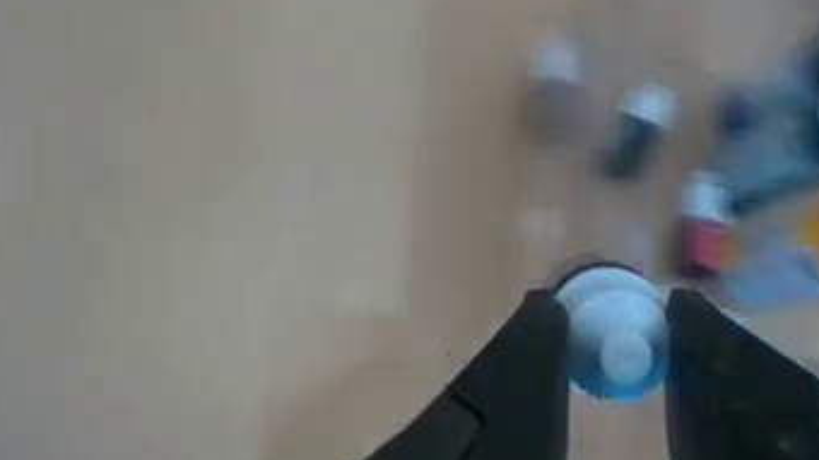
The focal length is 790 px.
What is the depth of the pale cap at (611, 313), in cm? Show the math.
Real size ≈ 1.9 cm
Endpoints: (604, 266), (625, 400)
Apparent size = √((625 − 604)² + (400 − 266)²) = 136 px
Distance from the camera = focal length × real size / apparent size = 790 × 1.9 / 136 = 11.0 cm
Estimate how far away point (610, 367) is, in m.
0.102
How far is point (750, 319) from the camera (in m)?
0.359
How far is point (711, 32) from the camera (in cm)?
38.9
